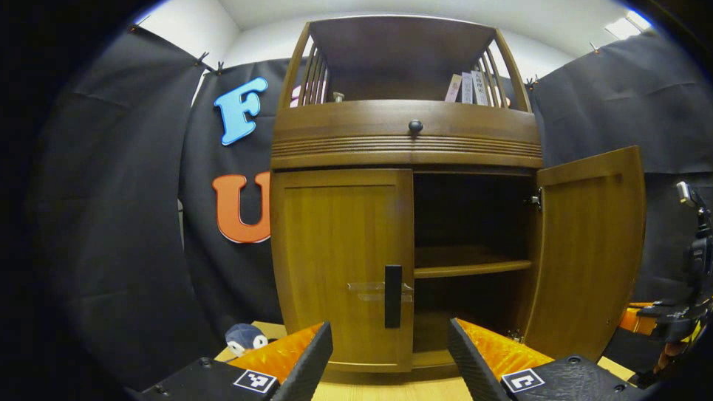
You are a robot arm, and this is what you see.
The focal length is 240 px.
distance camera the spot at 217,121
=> 0.890 meters
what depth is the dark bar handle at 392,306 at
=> 0.406 meters
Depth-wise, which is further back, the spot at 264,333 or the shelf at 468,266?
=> the spot at 264,333
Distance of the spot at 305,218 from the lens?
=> 0.431 meters
